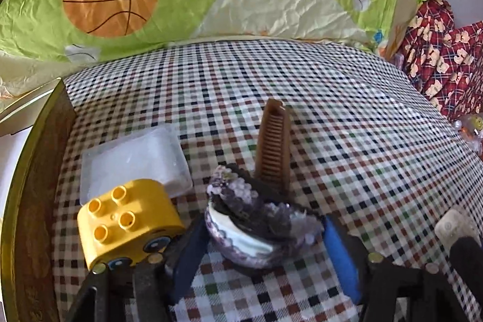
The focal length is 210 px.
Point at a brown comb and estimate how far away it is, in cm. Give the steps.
Location: (275, 142)
Edge pixels: (256, 144), (289, 147)
Size in the image = √((289 - 256)² + (147 - 144)²) = 33 px
Physical size ≈ 2.5 cm
Depth = focal length × physical size / size in the image = 210 × 2.5 / 33 = 15.9 cm
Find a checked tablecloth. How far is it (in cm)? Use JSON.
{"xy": [340, 108], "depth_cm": 23.6}
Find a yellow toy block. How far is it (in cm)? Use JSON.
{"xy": [126, 223], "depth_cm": 7.6}
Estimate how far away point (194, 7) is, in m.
0.236
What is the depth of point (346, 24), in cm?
36.6
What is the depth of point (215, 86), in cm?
22.4
